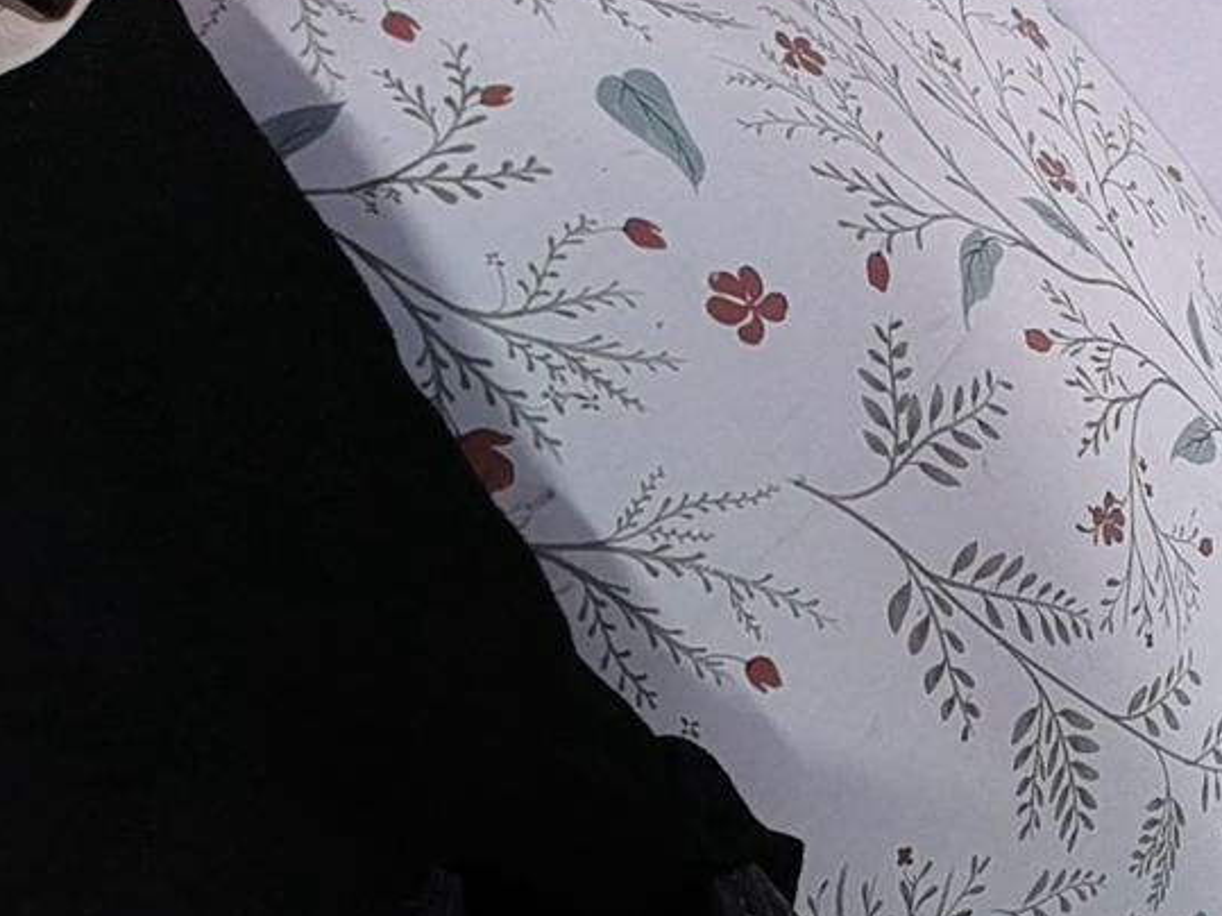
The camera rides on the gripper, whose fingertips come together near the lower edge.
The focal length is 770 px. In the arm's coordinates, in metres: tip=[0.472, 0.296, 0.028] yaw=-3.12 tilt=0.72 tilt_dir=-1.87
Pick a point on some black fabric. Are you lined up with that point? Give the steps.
Black fabric: at (214, 663)
Where the gripper would land, going straight down: (569, 883)
Offset right in the image ~ -0.049 m
Offset up in the image ~ 0.031 m
Image right, in the arm's axes = (cos(yaw), sin(yaw)) = (cos(-3.12), sin(-3.12)) = (-1.000, -0.022)
Image up, in the arm's axes = (-sin(yaw), cos(yaw)) = (0.022, -1.000)
Move = offset right * image right + offset up * image up = -0.049 * (-1.000, -0.022) + 0.031 * (0.022, -1.000) = (0.050, -0.030) m
Goal = tip + move = (0.472, 0.296) + (0.050, -0.030) = (0.522, 0.266) m
Length of the move = sqrt(0.050**2 + (-0.030)**2) = 0.058 m
Lined up (within 0.02 m)? 0.058 >= 0.02, so no
